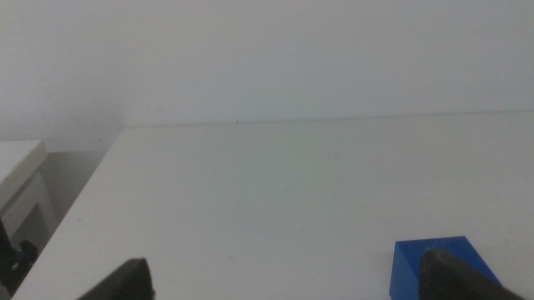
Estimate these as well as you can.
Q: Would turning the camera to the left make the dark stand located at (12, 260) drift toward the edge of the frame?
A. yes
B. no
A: B
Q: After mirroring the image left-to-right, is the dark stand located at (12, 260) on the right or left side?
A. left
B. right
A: B
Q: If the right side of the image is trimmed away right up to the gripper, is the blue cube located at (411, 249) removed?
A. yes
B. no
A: A
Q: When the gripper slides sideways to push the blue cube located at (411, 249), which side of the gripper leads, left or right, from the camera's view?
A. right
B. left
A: A
